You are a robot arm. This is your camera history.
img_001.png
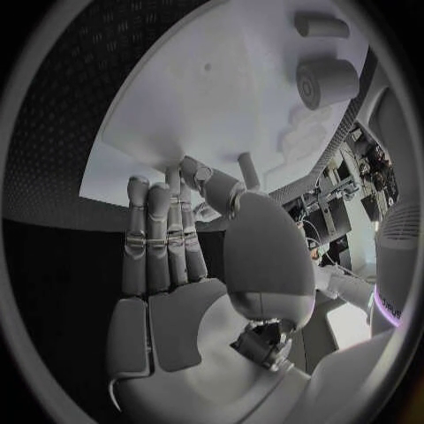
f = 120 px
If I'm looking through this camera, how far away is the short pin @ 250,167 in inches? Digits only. 4.9
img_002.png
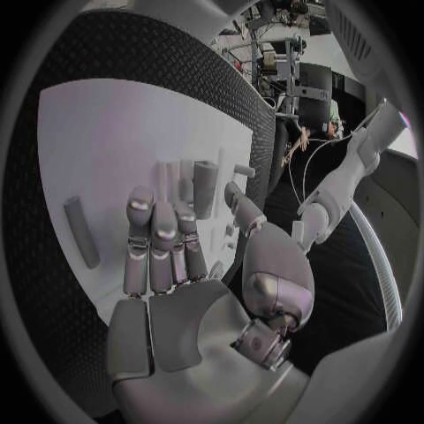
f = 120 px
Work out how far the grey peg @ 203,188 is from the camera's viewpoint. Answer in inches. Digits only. 5.5
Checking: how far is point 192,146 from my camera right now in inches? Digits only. 5.6
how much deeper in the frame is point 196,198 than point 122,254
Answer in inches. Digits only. 1.7
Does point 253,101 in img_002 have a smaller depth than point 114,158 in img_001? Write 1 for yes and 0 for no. 0
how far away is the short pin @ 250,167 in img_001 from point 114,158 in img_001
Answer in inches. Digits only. 5.8
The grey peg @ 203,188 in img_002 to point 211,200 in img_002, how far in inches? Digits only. 0.8
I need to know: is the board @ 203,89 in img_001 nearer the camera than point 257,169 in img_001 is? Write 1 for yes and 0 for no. 1
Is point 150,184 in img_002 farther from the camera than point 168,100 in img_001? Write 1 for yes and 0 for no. 1
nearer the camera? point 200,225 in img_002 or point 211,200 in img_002 point 211,200 in img_002
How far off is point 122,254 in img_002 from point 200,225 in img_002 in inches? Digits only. 5.0
